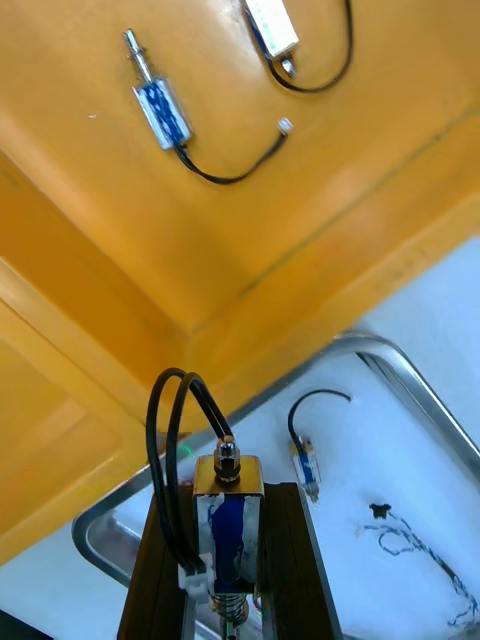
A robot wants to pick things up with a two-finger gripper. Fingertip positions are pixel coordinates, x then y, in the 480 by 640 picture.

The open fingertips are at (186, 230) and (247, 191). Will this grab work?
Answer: No

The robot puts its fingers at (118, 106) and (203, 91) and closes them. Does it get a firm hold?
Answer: Yes

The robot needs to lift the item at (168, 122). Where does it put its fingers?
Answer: [[133, 136], [201, 96]]

